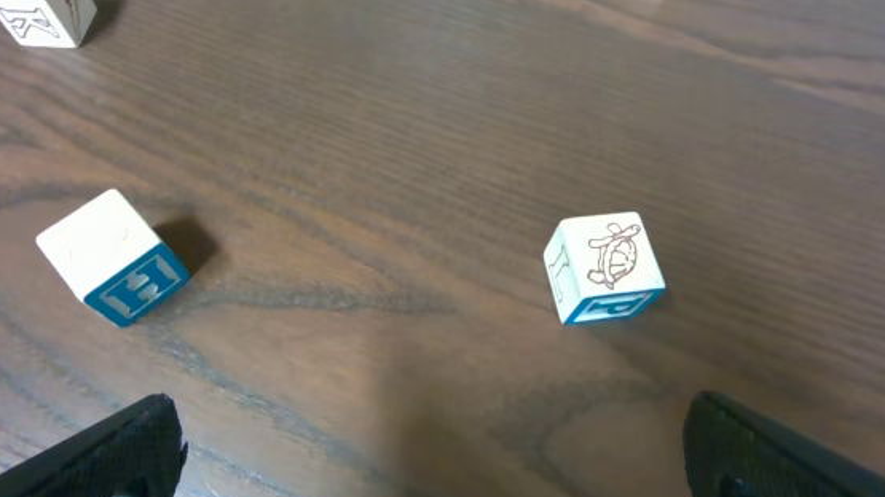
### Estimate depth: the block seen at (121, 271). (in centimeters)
16.7cm

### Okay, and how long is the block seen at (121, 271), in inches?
1.6in

